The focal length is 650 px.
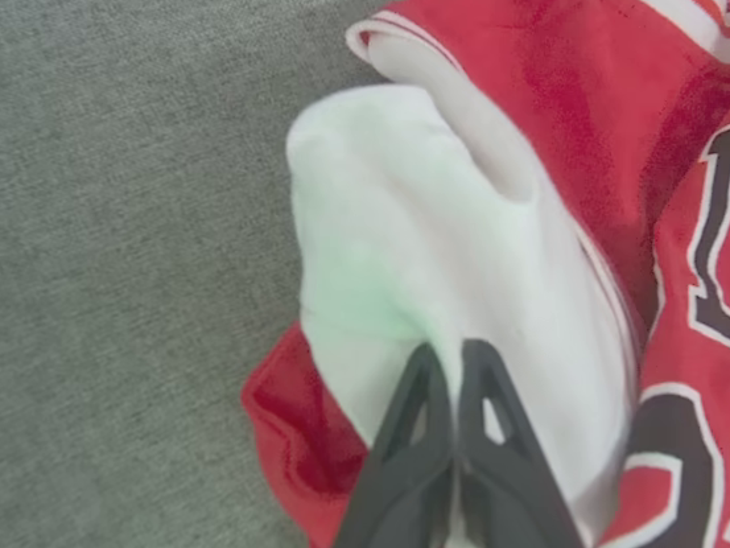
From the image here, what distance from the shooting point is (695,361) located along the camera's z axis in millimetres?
139

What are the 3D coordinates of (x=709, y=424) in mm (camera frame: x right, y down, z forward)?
(74, 33, 132)

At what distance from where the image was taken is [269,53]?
17.6cm

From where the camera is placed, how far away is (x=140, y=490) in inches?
6.53

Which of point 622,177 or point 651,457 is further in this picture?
point 622,177

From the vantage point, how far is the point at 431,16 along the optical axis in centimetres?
17.9

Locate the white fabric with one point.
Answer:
[415, 217]

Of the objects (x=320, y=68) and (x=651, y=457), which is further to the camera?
(x=320, y=68)

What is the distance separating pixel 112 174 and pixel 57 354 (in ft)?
0.146

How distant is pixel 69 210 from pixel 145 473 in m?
0.066

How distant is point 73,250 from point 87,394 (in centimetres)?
3.4

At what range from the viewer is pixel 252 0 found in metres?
0.176

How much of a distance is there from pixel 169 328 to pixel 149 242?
0.022 meters

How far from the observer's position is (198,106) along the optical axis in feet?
0.564

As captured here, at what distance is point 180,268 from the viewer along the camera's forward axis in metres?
0.169

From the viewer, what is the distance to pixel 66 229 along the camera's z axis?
166 mm

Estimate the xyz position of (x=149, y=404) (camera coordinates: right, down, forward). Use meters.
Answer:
(-0.051, 0.031, 0.167)
